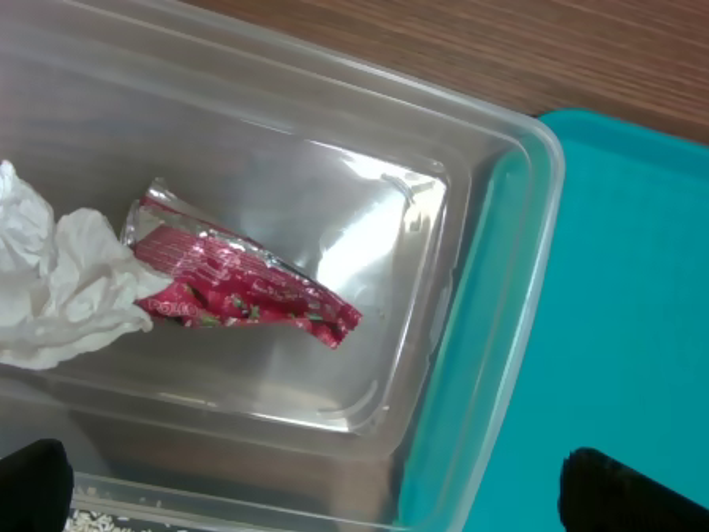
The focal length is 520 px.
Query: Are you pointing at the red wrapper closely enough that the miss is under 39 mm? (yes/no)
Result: No
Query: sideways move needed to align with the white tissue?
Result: Left by 116 mm
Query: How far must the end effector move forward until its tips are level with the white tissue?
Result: 145 mm
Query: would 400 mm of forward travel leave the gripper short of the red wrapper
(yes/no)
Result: No
